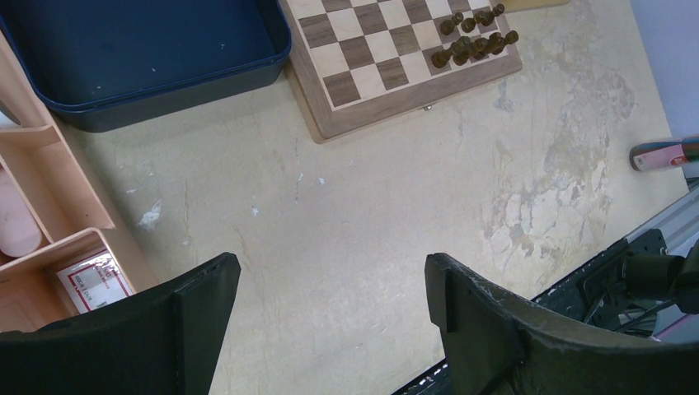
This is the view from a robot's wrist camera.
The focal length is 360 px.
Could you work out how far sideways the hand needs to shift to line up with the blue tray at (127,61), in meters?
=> left 0.184 meters
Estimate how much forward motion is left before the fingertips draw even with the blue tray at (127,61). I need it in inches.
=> 8.1 inches
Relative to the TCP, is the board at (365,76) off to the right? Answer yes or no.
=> yes
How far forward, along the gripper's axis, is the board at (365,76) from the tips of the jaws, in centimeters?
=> 25.0 centimeters
